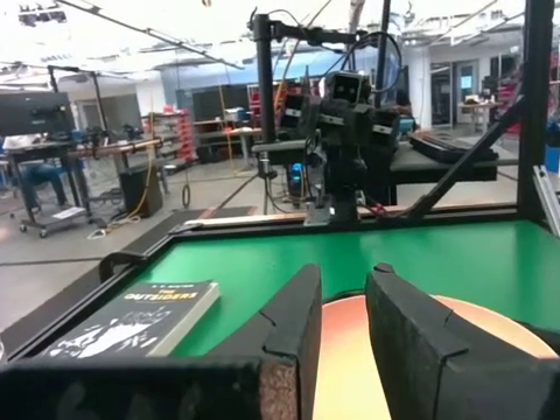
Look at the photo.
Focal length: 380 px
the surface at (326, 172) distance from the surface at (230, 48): 533.5 centimeters.
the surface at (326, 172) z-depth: 75.6 centimeters.
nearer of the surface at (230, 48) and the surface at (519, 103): The surface at (519, 103).
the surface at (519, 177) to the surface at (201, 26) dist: 551.9 centimeters.
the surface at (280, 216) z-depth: 92.4 centimeters.
